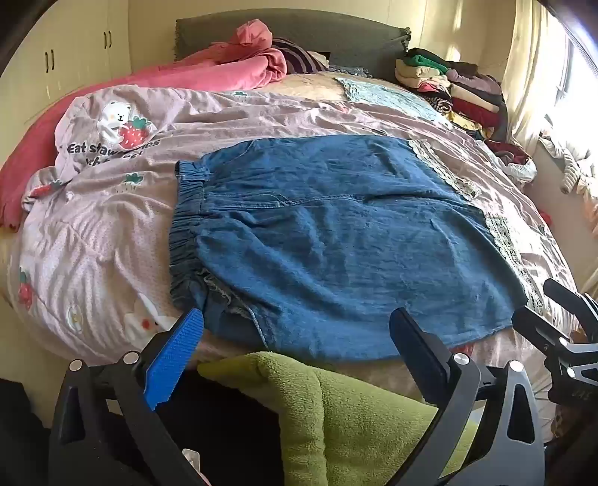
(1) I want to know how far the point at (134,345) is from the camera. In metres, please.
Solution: Looks like 0.167 metres.
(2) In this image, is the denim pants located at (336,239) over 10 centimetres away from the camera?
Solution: yes
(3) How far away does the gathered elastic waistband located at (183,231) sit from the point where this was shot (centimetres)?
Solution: 20.8 centimetres from the camera.
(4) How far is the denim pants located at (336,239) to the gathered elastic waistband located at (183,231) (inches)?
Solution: Around 6.1 inches.
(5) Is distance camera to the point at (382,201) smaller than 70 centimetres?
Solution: yes
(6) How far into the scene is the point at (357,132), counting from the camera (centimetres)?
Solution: It's 44.2 centimetres away.
